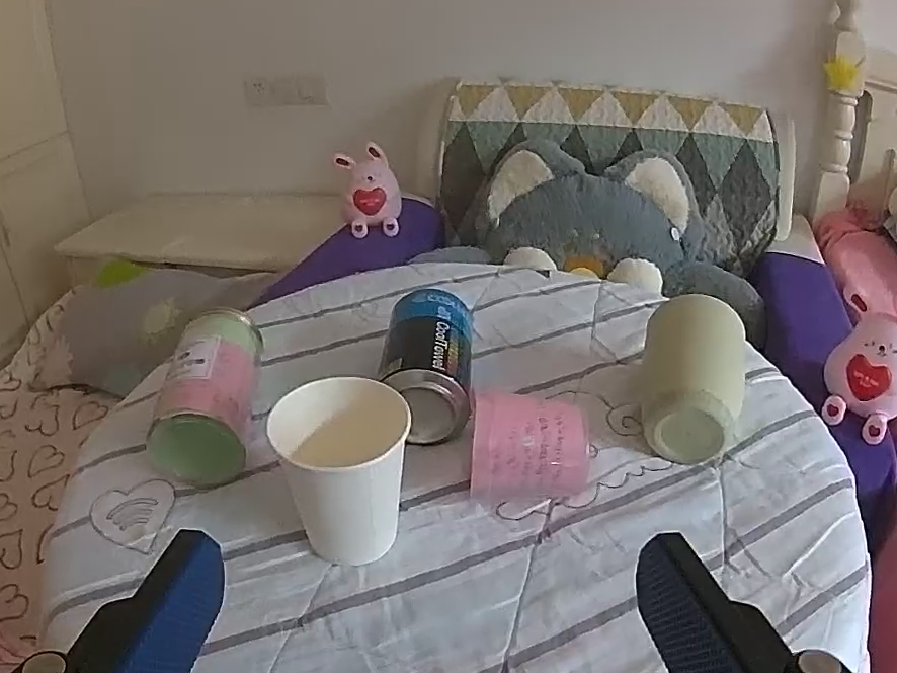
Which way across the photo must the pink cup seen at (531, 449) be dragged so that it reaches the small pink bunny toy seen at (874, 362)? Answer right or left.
right
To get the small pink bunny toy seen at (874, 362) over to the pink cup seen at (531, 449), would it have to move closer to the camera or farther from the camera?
closer
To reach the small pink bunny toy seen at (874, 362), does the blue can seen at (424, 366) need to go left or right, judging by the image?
right
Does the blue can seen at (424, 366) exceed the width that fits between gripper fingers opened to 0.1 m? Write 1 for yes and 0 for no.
0
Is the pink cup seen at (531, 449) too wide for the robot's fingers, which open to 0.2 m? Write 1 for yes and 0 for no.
0
